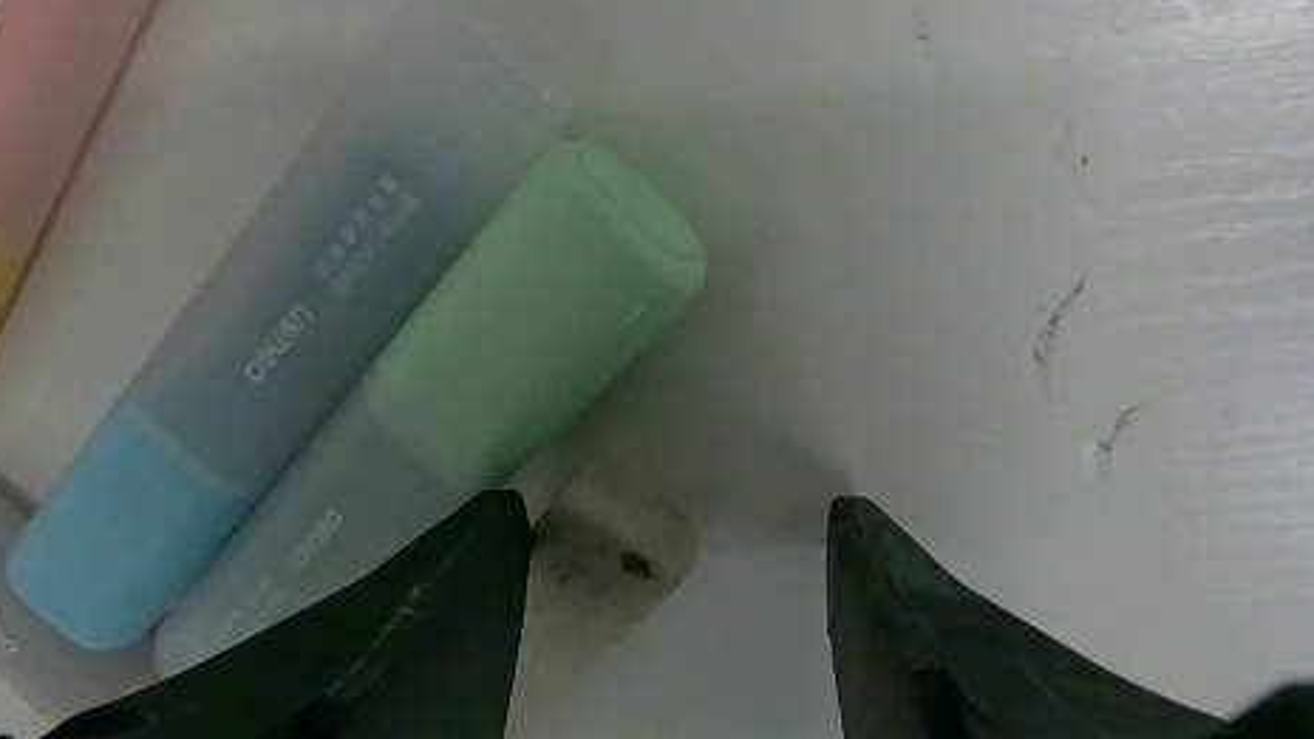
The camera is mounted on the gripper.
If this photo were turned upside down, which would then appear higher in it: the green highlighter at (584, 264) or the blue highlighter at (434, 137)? the green highlighter
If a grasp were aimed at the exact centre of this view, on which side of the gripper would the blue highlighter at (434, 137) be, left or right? left
